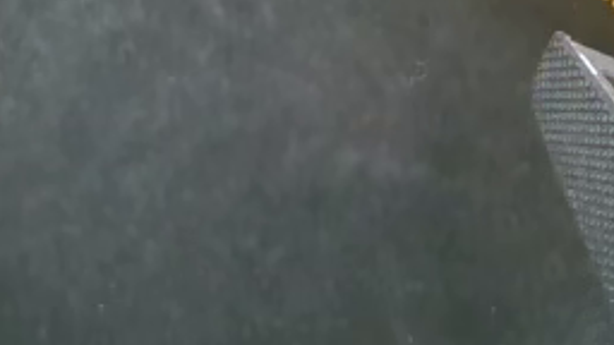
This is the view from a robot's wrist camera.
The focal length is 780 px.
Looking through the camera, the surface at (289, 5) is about 0.284 m away.
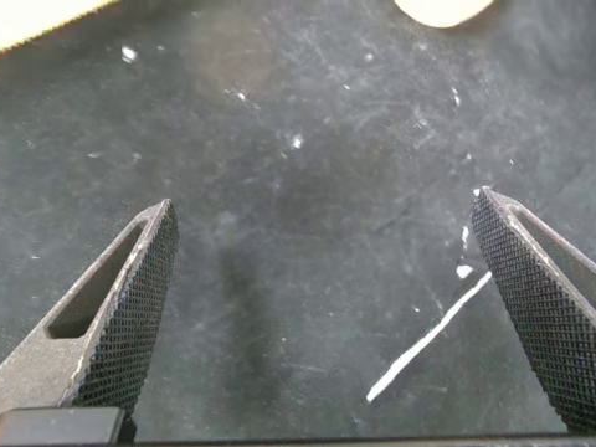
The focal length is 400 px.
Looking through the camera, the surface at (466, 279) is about 0.205 m away.
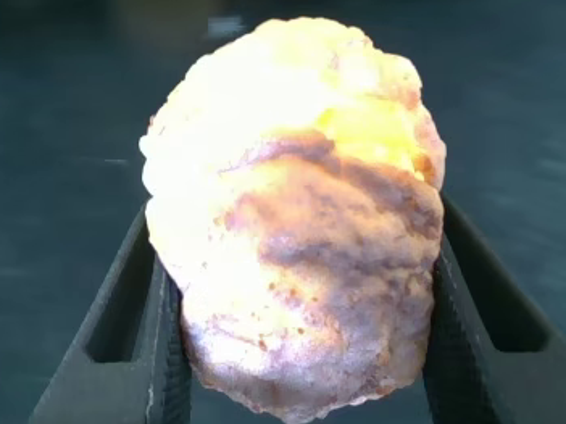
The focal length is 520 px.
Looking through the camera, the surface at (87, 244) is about 0.165 m away.
